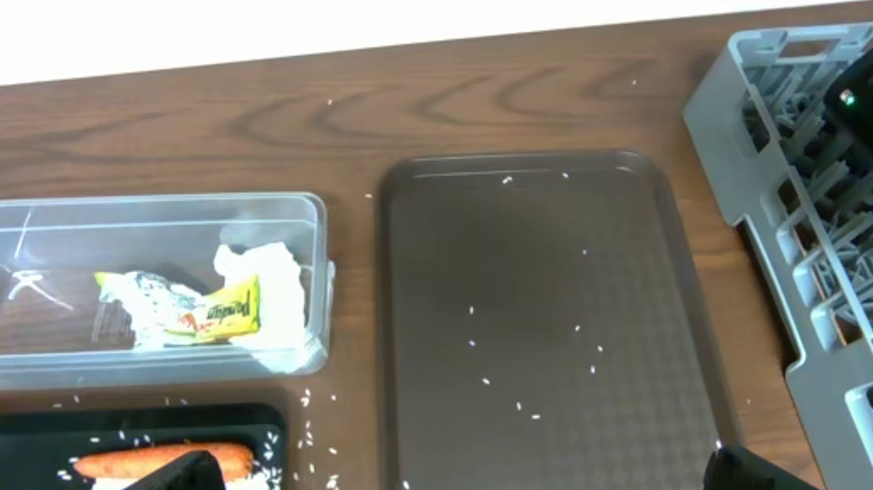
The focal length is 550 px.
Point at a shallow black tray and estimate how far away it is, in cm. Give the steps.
Location: (536, 237)
Edge pixels: (382, 372), (720, 367)
Size in the image = √((720 − 382)² + (372 − 367)²) = 338 px
Real size ≈ 30.2 cm
Depth = focal length × real size / size in the image = 550 × 30.2 / 338 = 49.1 cm
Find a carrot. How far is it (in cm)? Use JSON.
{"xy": [119, 465], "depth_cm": 41.9}
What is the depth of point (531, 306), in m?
0.509
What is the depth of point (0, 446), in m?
0.432
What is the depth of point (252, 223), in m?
0.464
